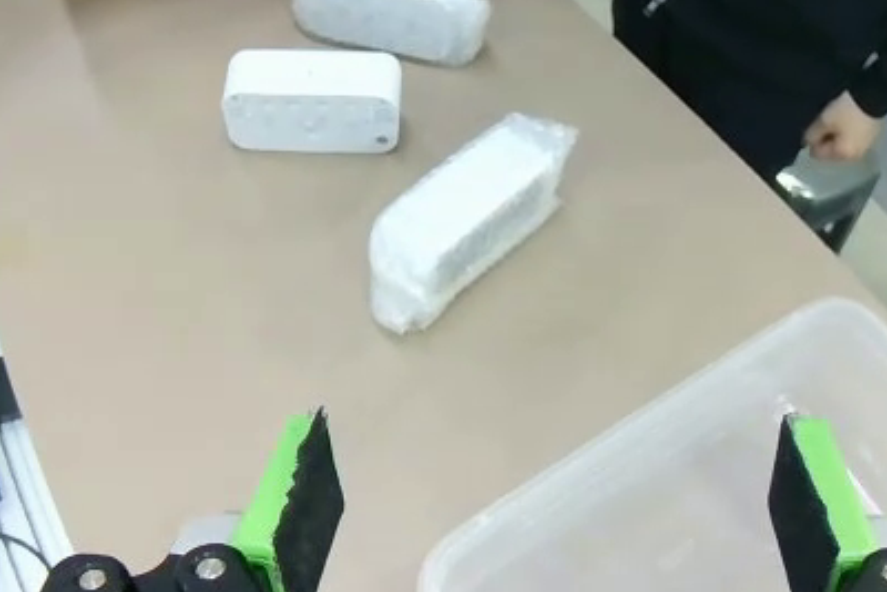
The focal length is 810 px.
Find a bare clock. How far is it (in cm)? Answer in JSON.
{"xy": [311, 103], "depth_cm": 58.2}
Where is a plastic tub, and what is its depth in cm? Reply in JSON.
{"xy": [686, 542], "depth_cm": 47.6}
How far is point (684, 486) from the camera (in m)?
0.50
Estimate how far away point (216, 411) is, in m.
0.49
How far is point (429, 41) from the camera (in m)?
0.69
